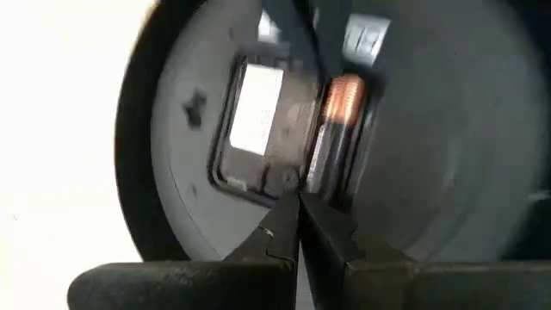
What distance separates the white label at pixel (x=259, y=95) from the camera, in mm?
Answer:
133 millimeters.
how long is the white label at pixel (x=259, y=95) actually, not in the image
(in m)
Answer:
Probably 0.041 meters.
